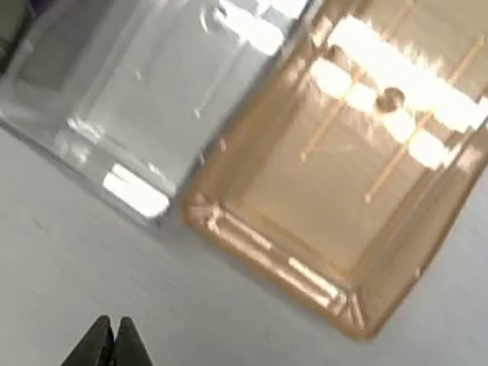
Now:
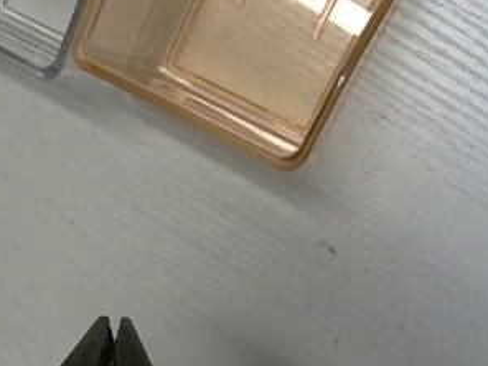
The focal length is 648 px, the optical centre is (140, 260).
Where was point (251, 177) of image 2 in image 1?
[296, 308]
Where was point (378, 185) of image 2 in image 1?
[406, 331]
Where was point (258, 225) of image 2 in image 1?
[297, 350]
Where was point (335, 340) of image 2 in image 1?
out of view
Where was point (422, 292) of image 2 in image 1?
out of view
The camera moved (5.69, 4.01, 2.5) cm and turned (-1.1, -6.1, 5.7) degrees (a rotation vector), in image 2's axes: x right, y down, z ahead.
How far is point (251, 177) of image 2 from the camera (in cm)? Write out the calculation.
Match in image 1: (296, 308)
Lens distortion: small
With the camera's turn undone = (296, 308) rotated by (1.1, 6.1, -5.7) degrees = (374, 277)
Shift in x = 374 - 251 = 123 px
Pixels from centre = 374 - 140 = 234 px
Depth = (focal length * move right - pixels from centre * move ahead) / shift = (648 * 5.69 - 234 * 2.5) / 123 = (3687.12 - 585) / 123 = 3102.12 / 123 = 25.2 cm
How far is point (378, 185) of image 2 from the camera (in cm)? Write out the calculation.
Match in image 1: (406, 331)
Lens distortion: small
With the camera's turn undone = (406, 331) rotated by (1.1, 6.1, -5.7) degrees = (496, 290)
Shift in x = 496 - 378 = 118 px
Pixels from centre = 496 - 140 = 356 px
Depth = (focal length * move right - pixels from centre * move ahead) / shift = (648 * 5.69 - 356 * 2.5) / 118 = (3687.12 - 890) / 118 = 2797.12 / 118 = 23.7 cm
